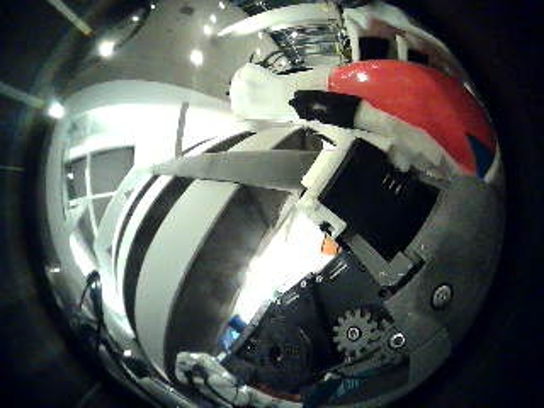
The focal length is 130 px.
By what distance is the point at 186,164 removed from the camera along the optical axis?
2.678 meters

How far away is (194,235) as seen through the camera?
5.737 ft

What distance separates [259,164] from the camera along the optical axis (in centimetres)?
184.1

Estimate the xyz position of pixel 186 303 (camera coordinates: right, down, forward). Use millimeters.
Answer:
(-1328, 1599, 1436)

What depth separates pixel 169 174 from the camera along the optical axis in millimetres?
3094

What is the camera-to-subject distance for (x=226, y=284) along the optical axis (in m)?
2.280

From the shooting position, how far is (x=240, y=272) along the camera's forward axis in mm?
2625

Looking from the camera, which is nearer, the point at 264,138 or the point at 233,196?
the point at 233,196

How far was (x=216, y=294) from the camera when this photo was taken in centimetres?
205.2

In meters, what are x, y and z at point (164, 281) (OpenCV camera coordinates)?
(-1.634, 1.221, 1.394)

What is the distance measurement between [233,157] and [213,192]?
735 millimetres

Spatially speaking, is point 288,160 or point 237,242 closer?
point 288,160

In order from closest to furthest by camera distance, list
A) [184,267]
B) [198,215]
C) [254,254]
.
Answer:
[184,267]
[198,215]
[254,254]

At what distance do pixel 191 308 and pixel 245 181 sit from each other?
2361 mm

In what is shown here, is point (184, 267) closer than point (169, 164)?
Yes

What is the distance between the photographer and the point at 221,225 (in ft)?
6.399

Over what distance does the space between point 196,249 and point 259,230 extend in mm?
1534

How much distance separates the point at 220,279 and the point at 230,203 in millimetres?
1463

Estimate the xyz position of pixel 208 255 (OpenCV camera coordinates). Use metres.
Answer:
(-0.965, 0.836, 1.789)

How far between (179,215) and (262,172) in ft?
5.778

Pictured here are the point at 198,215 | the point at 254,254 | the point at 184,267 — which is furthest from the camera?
the point at 254,254

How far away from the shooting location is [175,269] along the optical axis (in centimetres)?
147.9

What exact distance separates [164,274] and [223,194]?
1.660 m
